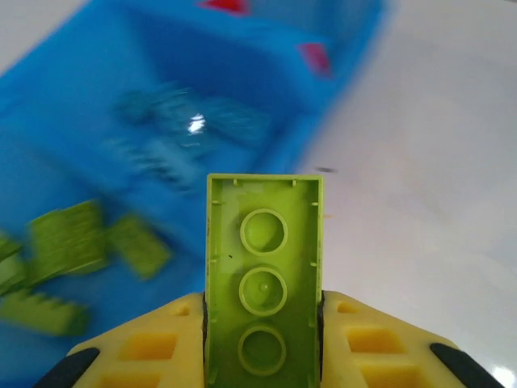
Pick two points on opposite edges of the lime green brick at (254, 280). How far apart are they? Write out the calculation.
Actual size ≈ 3.0 cm
Endpoints: (207, 280), (320, 282)
Size in pixels = sqrt((320 - 207)^2 + (282 - 280)^2) = 113 px
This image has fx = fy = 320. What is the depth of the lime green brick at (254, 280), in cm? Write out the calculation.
Distance from the camera = focal length * actual size / size in pixels = 320 * 3.0 / 113 = 8.5 cm
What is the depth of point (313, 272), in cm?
8.8
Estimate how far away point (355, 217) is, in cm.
29.3
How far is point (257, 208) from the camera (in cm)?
9.0
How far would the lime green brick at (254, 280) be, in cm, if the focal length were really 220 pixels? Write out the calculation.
Distance from the camera = focal length * actual size / size in pixels = 220 * 3.0 / 113 = 5.8 cm
